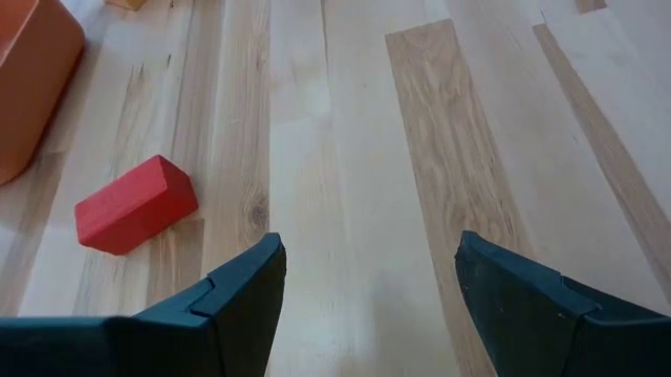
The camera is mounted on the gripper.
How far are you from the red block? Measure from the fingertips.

Around 14.9 centimeters.

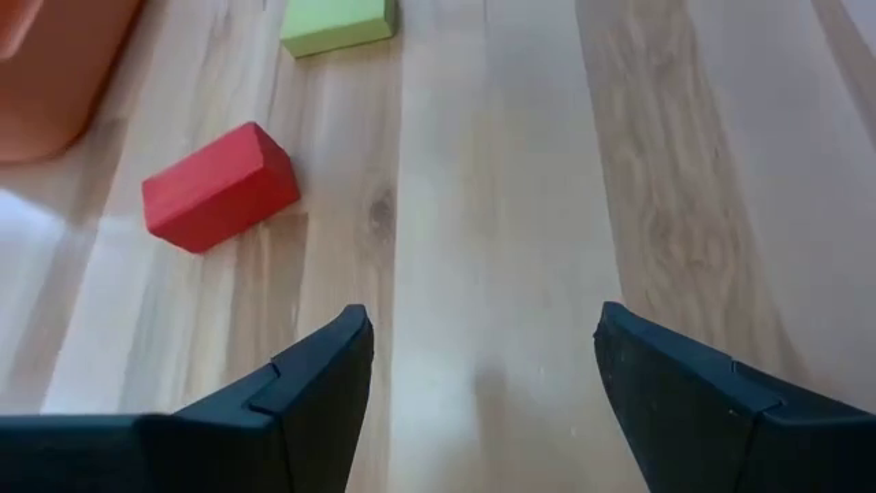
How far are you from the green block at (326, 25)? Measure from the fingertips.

Around 20.2 centimeters.

